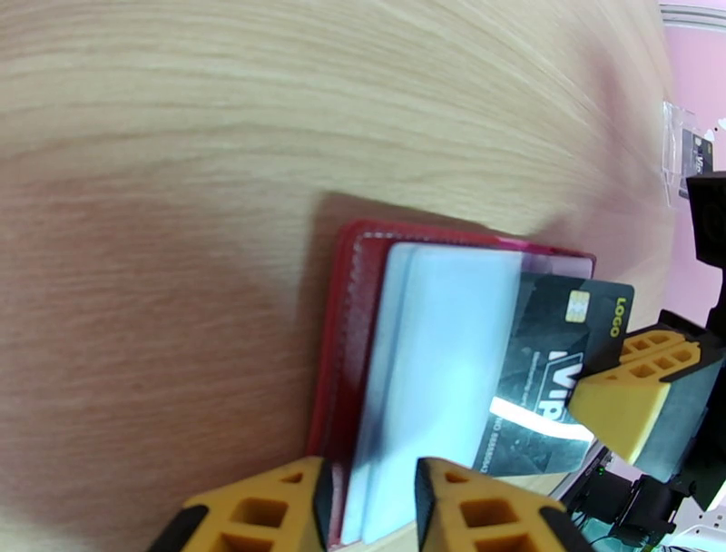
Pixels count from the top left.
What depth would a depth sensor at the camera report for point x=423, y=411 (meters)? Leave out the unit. 0.102
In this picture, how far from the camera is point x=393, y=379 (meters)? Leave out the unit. 0.091
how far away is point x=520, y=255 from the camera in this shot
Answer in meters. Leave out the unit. 0.117
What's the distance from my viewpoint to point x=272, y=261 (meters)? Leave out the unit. 0.075
